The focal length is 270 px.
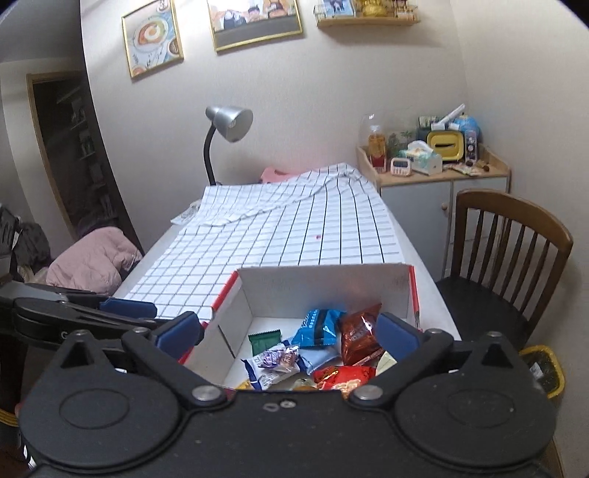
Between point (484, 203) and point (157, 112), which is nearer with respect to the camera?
point (484, 203)

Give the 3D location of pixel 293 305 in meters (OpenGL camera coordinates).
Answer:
(0.008, -0.095, -0.464)

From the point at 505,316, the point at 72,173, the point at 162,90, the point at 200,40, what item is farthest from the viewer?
the point at 72,173

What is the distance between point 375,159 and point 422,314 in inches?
29.08

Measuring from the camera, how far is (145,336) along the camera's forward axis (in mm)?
84

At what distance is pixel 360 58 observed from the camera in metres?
0.956

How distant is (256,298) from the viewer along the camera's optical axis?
475mm

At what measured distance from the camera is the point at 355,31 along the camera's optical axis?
0.889m

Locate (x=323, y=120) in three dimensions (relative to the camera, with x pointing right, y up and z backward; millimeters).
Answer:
(149, 578, -1115)

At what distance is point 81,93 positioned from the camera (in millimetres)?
2074

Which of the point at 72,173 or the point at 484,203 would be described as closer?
the point at 484,203

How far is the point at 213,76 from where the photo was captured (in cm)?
102.3

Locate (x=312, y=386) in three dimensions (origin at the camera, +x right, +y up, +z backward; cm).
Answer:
(3.2, -18.6, -34.0)

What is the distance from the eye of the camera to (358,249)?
635 mm

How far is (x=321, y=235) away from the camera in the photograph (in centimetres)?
72.9

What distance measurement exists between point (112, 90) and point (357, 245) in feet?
4.646

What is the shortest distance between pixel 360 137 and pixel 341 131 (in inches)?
4.46

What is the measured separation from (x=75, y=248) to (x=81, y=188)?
265.7cm

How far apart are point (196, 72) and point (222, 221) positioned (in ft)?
2.460

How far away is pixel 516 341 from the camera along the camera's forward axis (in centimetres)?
58.8

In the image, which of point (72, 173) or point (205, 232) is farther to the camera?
point (72, 173)

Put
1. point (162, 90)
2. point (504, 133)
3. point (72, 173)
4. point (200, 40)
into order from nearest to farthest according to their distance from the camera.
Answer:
1. point (504, 133)
2. point (200, 40)
3. point (162, 90)
4. point (72, 173)

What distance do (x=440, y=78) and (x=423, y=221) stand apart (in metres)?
0.713
